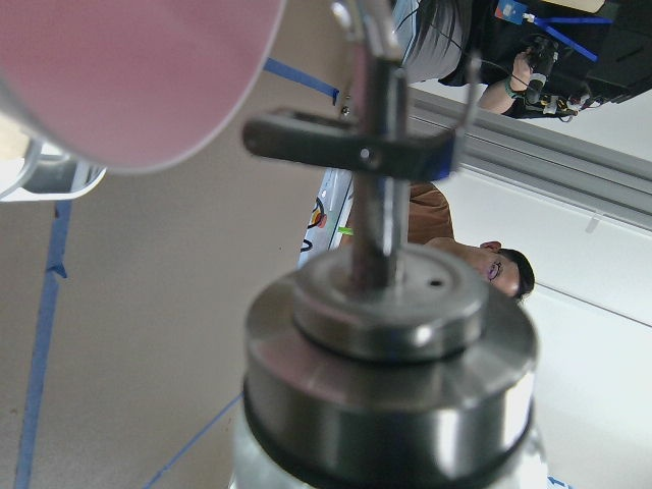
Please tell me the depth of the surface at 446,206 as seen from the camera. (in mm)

1616mm

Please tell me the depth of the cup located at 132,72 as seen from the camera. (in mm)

101mm

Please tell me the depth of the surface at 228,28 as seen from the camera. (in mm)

105mm

